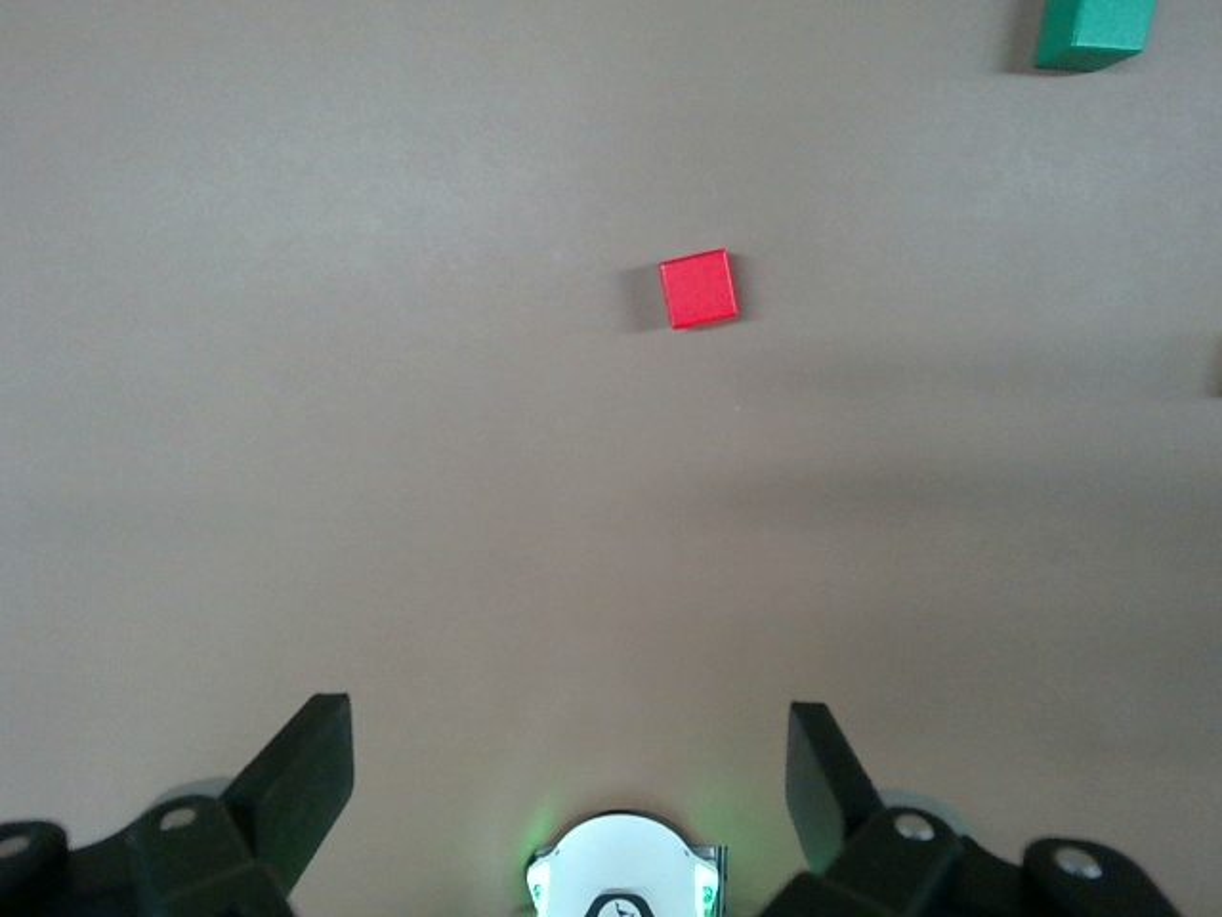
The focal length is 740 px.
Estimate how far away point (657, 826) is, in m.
0.705
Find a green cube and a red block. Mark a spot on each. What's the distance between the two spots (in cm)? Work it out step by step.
Green cube: pixel (1089, 33), depth ≈ 49.5 cm
Red block: pixel (697, 285), depth ≈ 54.5 cm
Gap across the image ≈ 30.3 cm
Depth gap = 54.5 − 49.5 = 5.0 cm
Straight-line distance = √(gap across the image² + depth gap²) = √(30.3² + 5.0²) = 30.7 cm
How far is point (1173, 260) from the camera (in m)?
0.571
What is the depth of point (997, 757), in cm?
68.3
